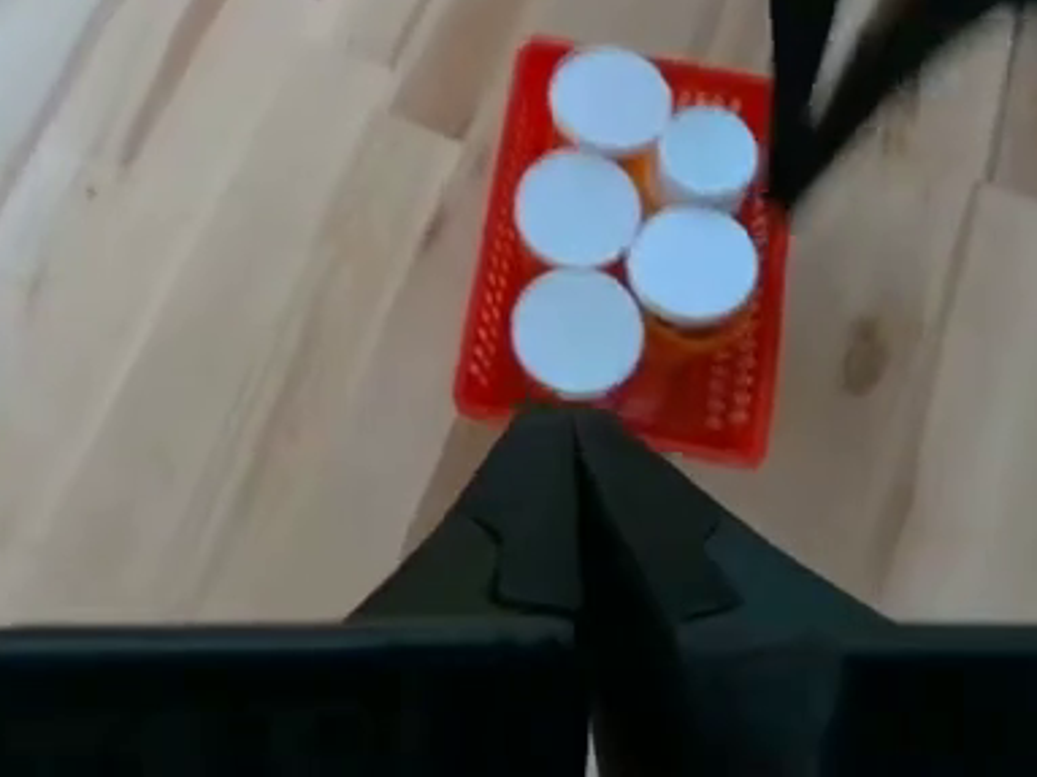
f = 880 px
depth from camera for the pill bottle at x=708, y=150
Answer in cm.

Somewhere near 32.1 centimetres.

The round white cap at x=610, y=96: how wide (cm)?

I'd estimate 4.5 centimetres.

